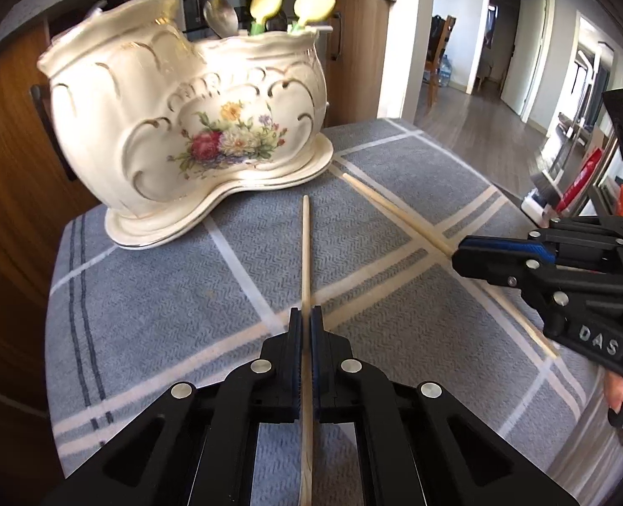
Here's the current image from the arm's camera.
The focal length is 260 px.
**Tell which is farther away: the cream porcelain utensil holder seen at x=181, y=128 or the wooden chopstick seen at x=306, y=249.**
The farther one is the wooden chopstick.

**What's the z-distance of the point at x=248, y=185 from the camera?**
Somewhere near 164 mm.

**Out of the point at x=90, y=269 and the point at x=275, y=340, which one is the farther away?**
The point at x=90, y=269 is deeper.

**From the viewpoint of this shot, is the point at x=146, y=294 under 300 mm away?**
Yep.

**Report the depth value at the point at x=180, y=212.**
Looks like 144 mm.

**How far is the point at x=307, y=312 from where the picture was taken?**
About 132 mm from the camera.

